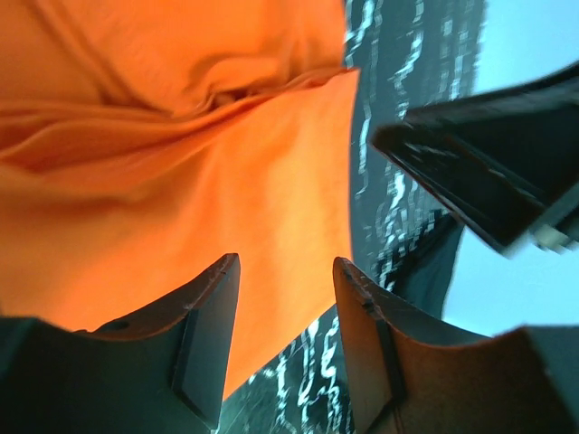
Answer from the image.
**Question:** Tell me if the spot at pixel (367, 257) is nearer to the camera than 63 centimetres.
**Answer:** yes

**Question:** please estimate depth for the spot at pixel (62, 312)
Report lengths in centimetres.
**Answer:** 14.3 centimetres

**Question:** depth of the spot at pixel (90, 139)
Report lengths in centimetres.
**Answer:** 12.8 centimetres

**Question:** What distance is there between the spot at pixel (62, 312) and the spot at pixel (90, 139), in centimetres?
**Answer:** 7.2 centimetres

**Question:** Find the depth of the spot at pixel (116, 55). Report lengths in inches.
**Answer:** 5.2 inches

